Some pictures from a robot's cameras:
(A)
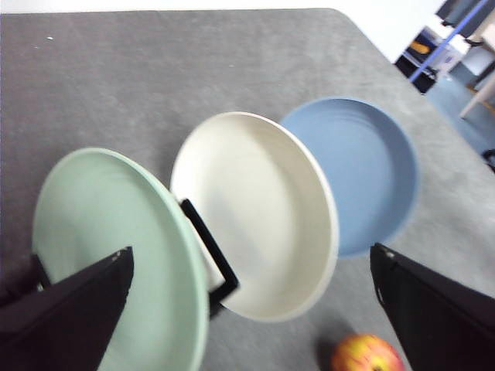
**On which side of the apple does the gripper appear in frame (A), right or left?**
left

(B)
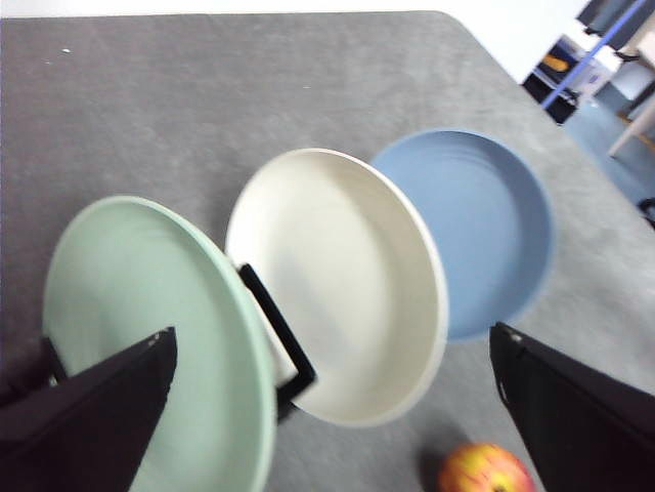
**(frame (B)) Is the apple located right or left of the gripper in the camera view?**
right

